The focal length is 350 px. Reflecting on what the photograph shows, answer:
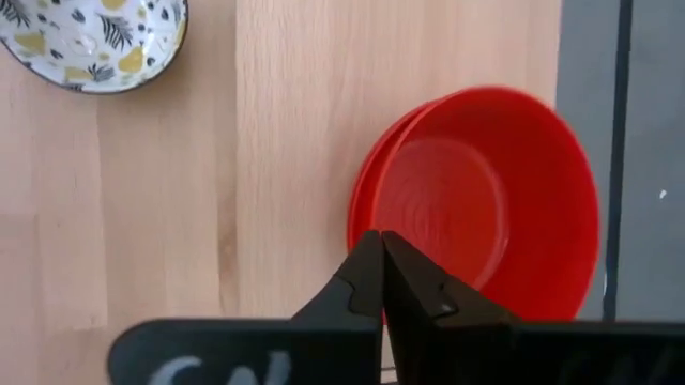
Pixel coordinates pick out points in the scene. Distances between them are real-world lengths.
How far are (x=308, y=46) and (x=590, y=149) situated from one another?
156.5 cm

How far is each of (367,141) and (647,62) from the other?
5.877 ft

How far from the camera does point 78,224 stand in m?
0.300

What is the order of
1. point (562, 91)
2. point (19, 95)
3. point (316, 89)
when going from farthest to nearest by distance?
point (562, 91), point (19, 95), point (316, 89)

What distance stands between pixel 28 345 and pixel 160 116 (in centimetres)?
22.7

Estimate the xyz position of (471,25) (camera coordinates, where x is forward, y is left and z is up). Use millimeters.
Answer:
(215, -82, 105)

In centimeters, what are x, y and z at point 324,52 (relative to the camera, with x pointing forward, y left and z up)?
(19.4, 0.8, 7.9)

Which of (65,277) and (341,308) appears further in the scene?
(65,277)

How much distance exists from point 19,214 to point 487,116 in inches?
14.31

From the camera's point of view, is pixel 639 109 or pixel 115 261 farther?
pixel 639 109

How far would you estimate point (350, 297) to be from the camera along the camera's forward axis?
6.4 cm

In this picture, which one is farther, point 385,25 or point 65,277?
point 65,277

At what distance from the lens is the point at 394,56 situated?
0.670 feet

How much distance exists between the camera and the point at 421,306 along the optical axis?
62 mm

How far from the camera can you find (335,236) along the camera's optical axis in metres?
0.204

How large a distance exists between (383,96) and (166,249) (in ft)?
0.801

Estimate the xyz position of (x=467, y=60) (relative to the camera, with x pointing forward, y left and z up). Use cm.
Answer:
(21.6, -8.0, 8.3)

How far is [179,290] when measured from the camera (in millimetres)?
327

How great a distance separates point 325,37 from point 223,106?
0.164 m

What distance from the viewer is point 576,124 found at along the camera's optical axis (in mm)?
1352

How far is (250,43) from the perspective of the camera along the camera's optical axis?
18.3 cm

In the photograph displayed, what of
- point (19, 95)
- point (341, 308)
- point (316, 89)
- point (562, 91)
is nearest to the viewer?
point (341, 308)

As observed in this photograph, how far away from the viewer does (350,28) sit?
0.196 m
